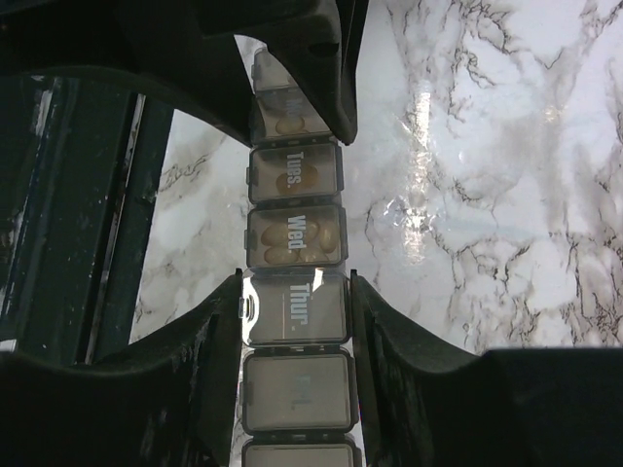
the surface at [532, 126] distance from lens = 24.1 centimetres
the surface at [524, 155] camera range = 24.0 centimetres
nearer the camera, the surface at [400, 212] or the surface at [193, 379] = the surface at [193, 379]
